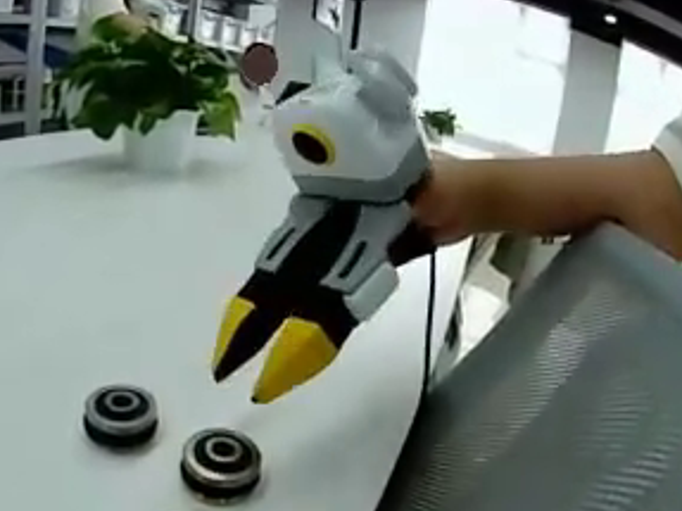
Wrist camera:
The additional distance from the camera to the spot at pixel [136, 198], beyond the spot at pixel [607, 317], is 45.6 centimeters.
Comparing the spot at pixel [86, 158] with the spot at pixel [362, 60], the nearer to the camera is the spot at pixel [362, 60].
A straight line from the spot at pixel [117, 62] to the spot at pixel [578, 72] would be 551.6 centimeters long.
The spot at pixel [362, 60] and the spot at pixel [136, 198] sit about 55.8 centimeters from each other.
Measured from the camera, the spot at pixel [117, 62] is 79.7 centimeters away.
The estimated depth of the spot at pixel [595, 352] from the camera is 24.6 centimeters.
Along the camera's viewing axis, the spot at pixel [578, 72] is 498.1 centimeters out.
